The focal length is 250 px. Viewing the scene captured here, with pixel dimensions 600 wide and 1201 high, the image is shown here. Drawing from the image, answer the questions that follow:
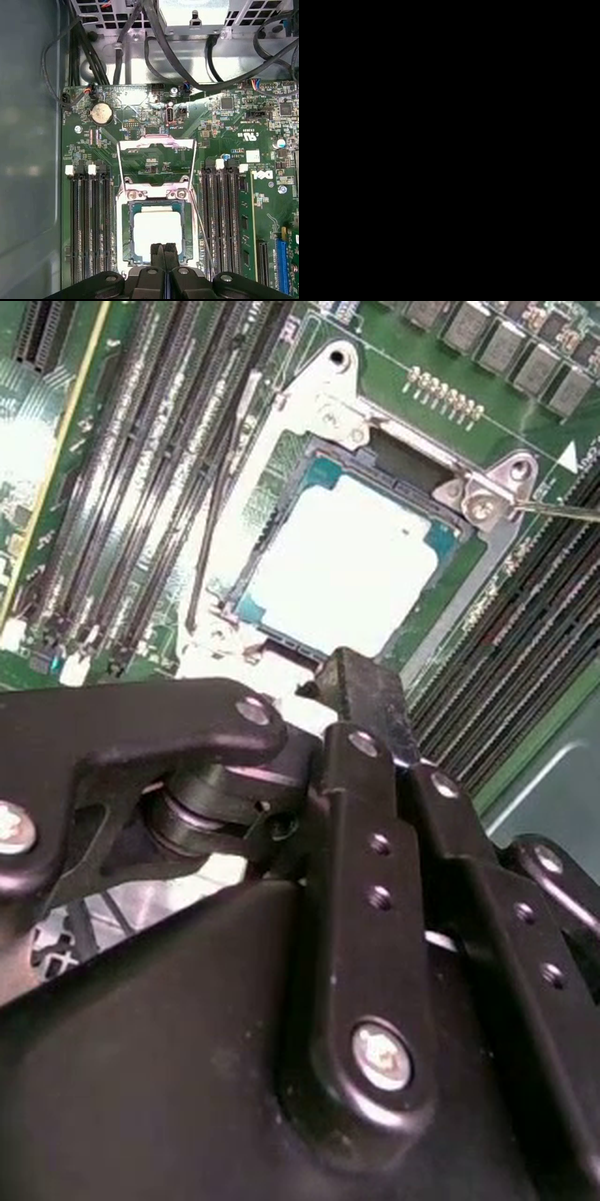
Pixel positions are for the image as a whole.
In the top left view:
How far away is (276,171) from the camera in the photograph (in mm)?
239

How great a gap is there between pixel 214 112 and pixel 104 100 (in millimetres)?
110

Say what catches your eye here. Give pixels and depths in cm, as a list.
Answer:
- cpu (156, 230): 22.4 cm

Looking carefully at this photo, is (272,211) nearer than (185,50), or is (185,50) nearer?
(272,211)

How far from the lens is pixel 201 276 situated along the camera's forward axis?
0.338 ft

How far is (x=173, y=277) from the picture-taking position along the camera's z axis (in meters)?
0.10

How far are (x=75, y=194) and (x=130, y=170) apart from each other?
0.185ft

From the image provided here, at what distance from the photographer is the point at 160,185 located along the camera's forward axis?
9.24 inches

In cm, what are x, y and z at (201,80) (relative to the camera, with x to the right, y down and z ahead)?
(5.5, -7.3, 26.4)

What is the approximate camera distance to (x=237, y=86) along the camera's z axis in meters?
0.25

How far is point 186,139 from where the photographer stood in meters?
0.24

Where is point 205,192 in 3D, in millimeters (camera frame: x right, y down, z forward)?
(53, 41, 234)

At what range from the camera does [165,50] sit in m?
0.19

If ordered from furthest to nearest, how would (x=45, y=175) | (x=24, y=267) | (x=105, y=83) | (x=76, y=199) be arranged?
(x=105, y=83)
(x=76, y=199)
(x=45, y=175)
(x=24, y=267)

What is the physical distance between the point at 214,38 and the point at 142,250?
22.5cm

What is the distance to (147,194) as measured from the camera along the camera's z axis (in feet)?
0.76

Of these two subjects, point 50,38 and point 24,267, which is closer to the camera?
point 24,267

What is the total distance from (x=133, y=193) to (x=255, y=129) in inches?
5.32
